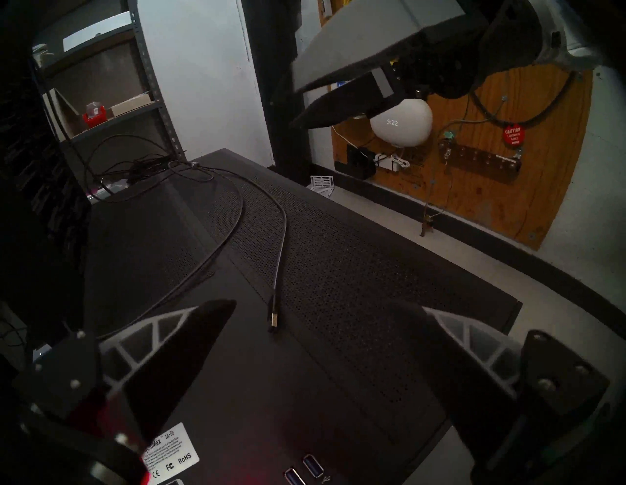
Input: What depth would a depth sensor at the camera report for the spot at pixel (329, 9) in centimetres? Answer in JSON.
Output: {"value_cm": 95.7}
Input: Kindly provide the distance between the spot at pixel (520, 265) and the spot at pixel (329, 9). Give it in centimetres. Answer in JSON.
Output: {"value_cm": 148.1}
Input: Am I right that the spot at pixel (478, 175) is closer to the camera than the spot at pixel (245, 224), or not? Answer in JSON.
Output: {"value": false}
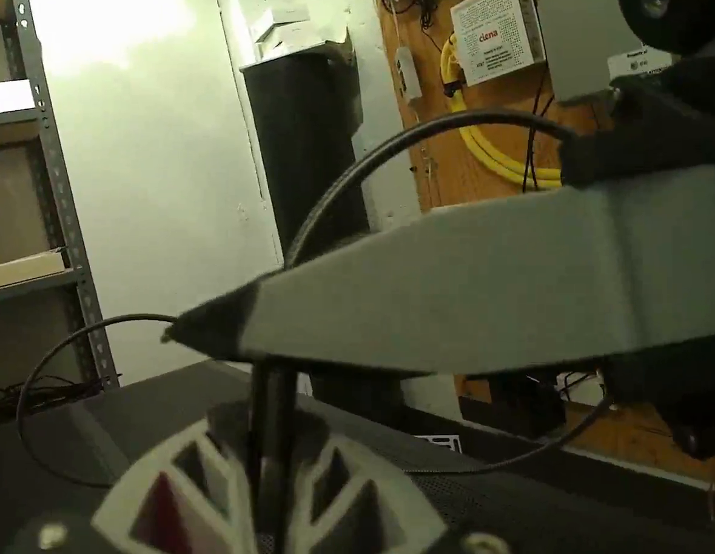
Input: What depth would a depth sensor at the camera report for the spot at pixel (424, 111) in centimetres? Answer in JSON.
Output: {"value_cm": 147.6}
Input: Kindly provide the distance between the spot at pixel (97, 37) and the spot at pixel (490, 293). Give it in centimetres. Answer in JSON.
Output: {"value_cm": 179.6}
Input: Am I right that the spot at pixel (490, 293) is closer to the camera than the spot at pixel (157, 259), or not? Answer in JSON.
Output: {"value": true}
